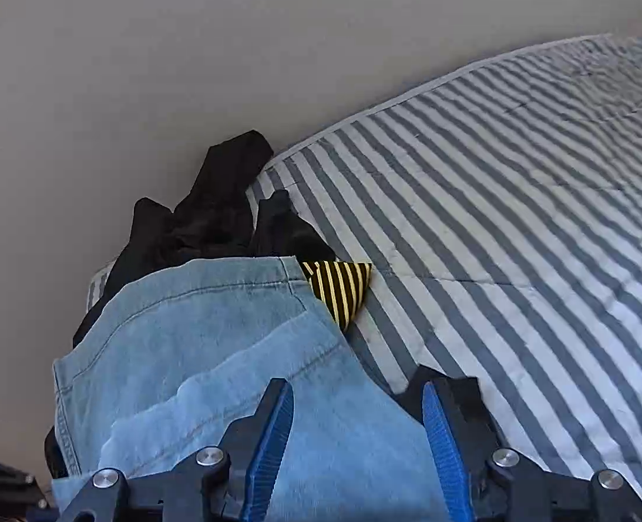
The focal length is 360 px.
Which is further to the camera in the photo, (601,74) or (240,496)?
(601,74)

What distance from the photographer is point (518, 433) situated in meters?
0.171

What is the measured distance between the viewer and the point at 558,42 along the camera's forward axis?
1.285 feet

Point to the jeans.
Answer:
(214, 334)

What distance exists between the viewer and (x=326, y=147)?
0.388 meters

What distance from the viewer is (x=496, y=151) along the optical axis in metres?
0.305

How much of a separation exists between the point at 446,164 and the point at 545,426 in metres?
0.240

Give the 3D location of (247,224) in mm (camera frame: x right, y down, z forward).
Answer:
(-71, -35, 343)

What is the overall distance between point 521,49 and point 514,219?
32.7 centimetres

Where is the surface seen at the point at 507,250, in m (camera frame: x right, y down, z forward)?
(0.138, -0.010, 0.244)

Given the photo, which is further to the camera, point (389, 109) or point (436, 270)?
point (389, 109)

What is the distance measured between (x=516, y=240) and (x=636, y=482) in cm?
19.5

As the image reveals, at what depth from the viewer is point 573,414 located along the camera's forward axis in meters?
0.163

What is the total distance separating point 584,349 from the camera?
182mm

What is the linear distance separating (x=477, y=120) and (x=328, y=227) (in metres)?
0.202

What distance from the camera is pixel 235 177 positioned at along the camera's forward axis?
14.42 inches

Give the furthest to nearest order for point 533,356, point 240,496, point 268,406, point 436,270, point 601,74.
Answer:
point 601,74, point 436,270, point 533,356, point 268,406, point 240,496

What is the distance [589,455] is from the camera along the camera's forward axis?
14.4cm

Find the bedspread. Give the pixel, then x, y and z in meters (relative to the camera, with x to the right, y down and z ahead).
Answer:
[590, 240], at (0.205, -0.020, 0.222)
